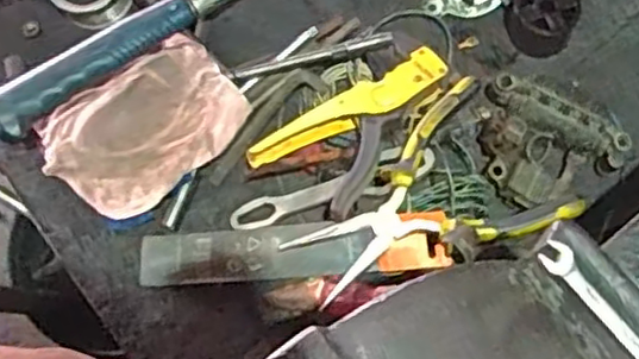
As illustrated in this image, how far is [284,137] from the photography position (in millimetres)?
585

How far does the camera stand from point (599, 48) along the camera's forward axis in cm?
64.2

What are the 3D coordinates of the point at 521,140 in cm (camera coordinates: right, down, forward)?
(15.3, -2.9, 58.1)

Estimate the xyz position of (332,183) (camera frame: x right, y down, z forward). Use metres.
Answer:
(0.010, 0.003, 0.578)

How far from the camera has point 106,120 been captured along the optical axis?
2.000ft

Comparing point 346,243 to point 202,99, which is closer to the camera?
point 346,243

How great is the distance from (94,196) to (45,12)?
19.4cm

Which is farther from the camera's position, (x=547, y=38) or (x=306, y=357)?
(x=547, y=38)

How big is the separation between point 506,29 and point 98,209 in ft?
1.19

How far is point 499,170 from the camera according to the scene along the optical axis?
59.0cm

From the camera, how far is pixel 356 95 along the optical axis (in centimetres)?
59.2

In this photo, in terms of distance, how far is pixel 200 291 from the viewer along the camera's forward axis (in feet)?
1.90

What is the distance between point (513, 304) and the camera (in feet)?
1.13

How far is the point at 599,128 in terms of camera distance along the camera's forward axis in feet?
1.94

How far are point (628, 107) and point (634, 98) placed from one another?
1.1cm

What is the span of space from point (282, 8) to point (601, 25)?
27.2cm

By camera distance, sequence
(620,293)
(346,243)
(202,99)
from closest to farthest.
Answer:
(620,293)
(346,243)
(202,99)

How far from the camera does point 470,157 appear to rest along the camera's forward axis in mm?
612

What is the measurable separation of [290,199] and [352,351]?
11.20 inches

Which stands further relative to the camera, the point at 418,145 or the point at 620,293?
the point at 418,145

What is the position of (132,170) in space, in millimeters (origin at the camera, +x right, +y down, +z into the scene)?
(-140, -7, 596)

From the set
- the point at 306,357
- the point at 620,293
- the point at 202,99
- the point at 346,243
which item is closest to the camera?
the point at 306,357

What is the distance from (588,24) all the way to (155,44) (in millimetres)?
361
